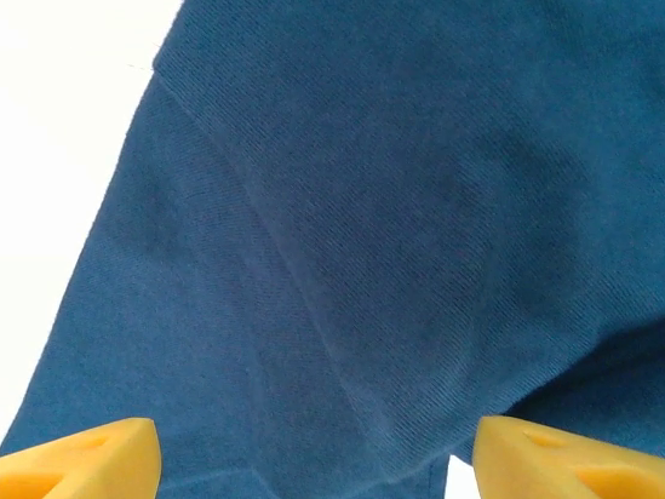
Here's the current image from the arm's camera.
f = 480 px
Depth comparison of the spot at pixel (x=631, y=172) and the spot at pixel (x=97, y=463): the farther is the spot at pixel (x=631, y=172).
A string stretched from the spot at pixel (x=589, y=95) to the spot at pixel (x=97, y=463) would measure 113 mm.
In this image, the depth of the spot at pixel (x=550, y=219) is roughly 103 mm.
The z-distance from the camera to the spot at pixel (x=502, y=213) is 103 mm.
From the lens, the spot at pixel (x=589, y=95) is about 100 mm away.
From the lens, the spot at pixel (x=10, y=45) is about 120 mm away.
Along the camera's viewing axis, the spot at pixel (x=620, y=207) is 104 mm out.
